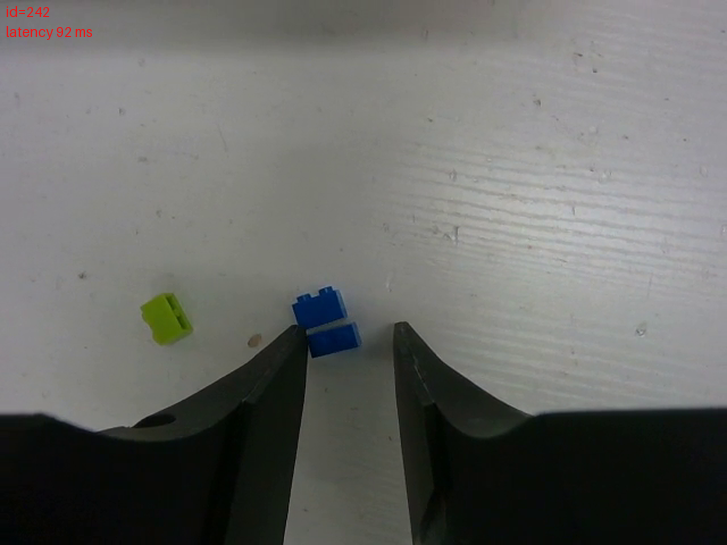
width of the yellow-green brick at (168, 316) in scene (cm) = 1
